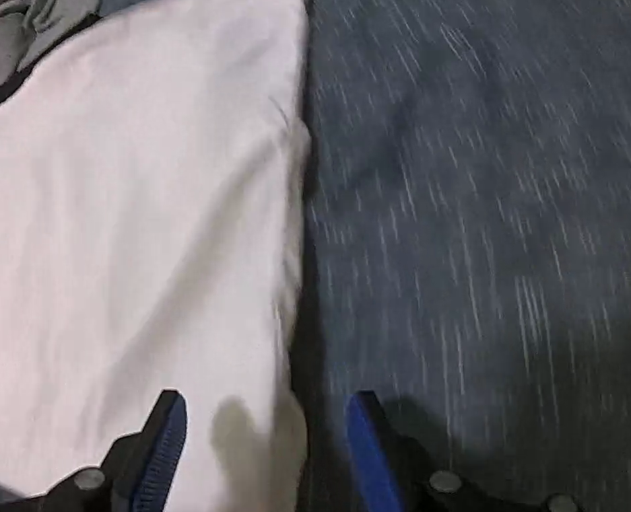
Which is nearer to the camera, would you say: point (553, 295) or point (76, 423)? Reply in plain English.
Of point (76, 423) and point (553, 295), the one nearer the lens is point (553, 295).
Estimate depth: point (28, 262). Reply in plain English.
The distance from the camera to point (28, 262) comes out to 0.233 m.
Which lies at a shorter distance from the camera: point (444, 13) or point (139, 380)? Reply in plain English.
Between point (444, 13) and point (139, 380), the one closer to the camera is point (139, 380).
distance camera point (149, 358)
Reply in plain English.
Judging by eye, point (149, 358) is 0.171 m from the camera.
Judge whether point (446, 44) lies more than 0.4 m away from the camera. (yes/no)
No.
